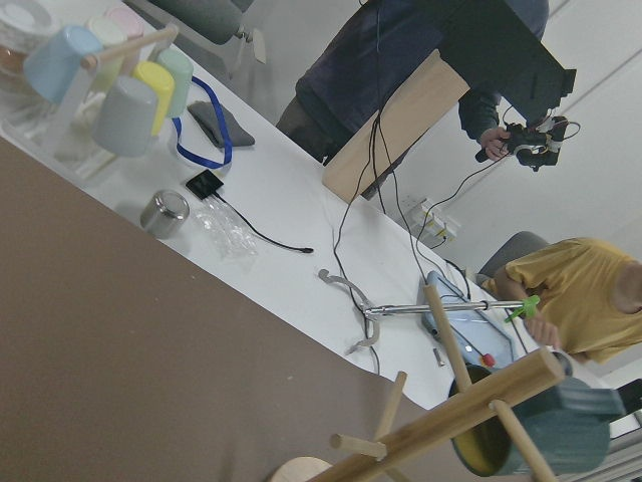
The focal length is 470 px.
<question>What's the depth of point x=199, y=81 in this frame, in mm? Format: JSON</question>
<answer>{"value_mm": 1041}</answer>
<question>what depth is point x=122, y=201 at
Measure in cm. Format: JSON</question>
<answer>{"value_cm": 68.2}</answer>
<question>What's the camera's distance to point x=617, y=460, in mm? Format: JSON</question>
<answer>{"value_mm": 664}</answer>
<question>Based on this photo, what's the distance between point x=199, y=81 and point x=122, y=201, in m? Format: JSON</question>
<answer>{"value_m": 0.468}</answer>
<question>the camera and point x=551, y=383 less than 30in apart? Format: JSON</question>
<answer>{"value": true}</answer>
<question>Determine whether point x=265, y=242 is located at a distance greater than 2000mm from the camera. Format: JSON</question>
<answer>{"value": false}</answer>
